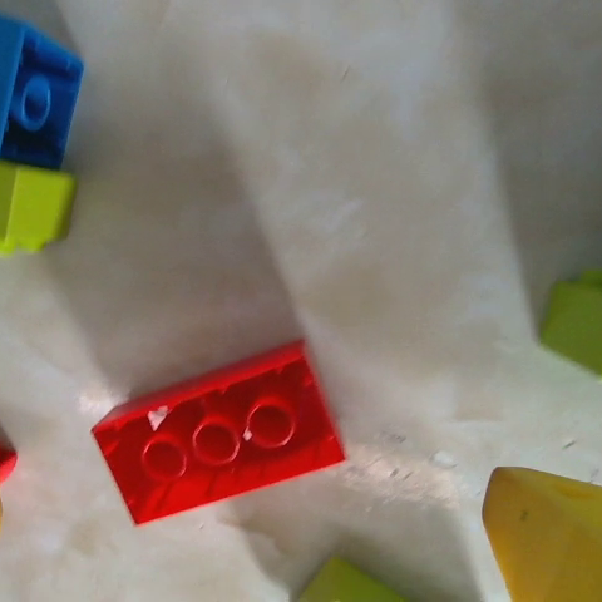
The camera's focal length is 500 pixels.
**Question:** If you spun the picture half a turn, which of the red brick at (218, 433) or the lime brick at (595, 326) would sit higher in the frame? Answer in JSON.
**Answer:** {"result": "the red brick"}

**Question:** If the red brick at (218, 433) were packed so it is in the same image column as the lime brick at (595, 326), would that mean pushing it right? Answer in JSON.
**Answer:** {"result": "yes"}

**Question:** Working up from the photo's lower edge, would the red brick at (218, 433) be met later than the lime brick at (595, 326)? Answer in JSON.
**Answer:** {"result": "no"}

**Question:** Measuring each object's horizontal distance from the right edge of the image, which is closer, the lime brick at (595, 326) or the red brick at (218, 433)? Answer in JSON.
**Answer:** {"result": "the lime brick"}

